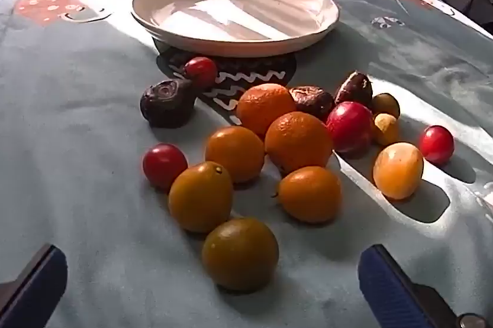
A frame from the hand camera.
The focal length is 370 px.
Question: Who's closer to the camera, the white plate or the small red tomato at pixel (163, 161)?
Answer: The small red tomato.

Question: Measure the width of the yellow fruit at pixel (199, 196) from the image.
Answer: 1.4 inches.

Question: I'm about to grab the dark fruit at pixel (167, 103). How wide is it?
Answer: 1.7 inches.

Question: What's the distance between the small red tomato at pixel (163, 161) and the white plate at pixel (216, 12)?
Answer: 11.3 inches.

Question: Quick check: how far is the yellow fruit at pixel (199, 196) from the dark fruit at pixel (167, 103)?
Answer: 4.2 inches.

